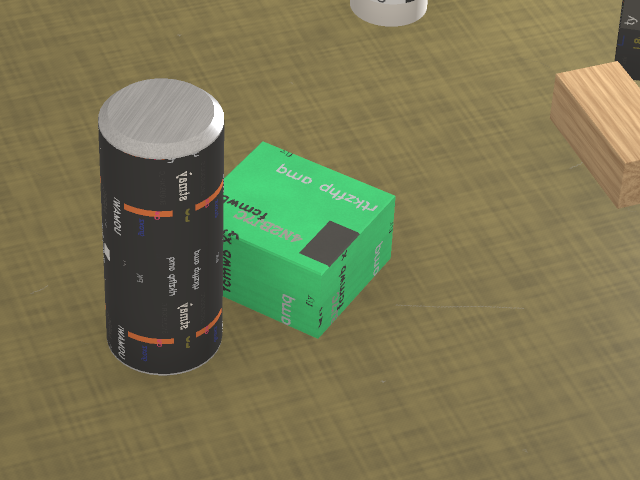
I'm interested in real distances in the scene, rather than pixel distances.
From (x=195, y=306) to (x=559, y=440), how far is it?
17.2cm

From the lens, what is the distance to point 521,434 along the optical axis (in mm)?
937

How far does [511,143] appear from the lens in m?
1.095

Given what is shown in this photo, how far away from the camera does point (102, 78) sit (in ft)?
3.687

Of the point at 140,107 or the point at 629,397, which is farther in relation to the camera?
the point at 629,397

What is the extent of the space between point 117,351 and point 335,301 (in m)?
0.104

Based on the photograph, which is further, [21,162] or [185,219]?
[21,162]

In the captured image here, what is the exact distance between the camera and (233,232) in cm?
97.1

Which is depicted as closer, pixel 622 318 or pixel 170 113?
pixel 170 113

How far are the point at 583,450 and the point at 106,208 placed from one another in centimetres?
23.5

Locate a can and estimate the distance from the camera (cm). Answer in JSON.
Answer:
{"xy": [162, 224], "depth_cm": 89.2}

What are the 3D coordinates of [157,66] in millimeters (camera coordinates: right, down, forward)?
(-87, -93, 1134)

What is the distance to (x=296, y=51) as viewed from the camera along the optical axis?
1149mm

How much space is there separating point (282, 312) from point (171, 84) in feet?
0.448

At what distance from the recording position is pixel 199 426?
0.934 metres

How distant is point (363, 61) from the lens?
1144mm

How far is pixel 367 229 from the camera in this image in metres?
0.981

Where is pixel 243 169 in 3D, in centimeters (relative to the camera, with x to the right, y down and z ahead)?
(-3.6, -3.4, 100.6)
